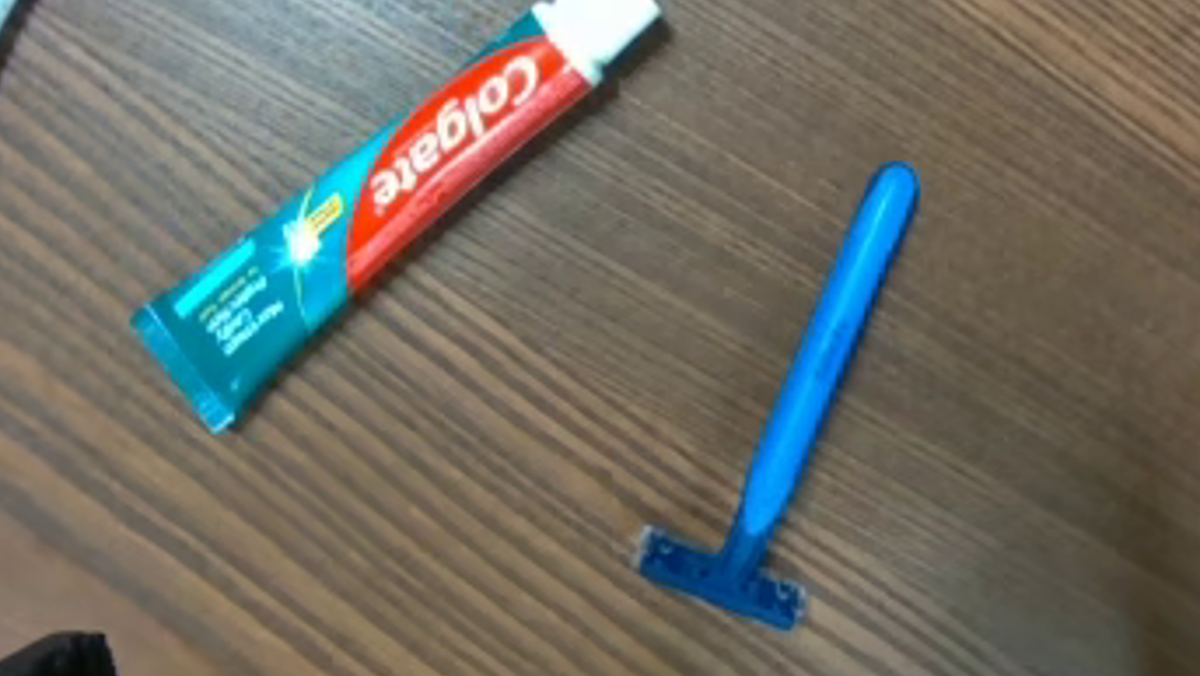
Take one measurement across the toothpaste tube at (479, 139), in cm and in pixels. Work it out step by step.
Physical size ≈ 14.2 cm
Endpoints: (173, 376), (656, 4)
Size in the image = √((656 − 173)² + (376 − 4)²) = 610 px
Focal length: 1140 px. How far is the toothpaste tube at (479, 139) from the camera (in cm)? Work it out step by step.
Depth = focal length × physical size ÷ size in the image = 1140 × 14.2 ÷ 610 = 26.5 cm
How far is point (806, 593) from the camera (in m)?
0.281
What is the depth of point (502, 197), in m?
0.269
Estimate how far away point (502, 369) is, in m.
0.274
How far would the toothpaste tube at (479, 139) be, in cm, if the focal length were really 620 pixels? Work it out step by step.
Depth = focal length × physical size ÷ size in the image = 620 × 14.2 ÷ 610 = 14.4 cm
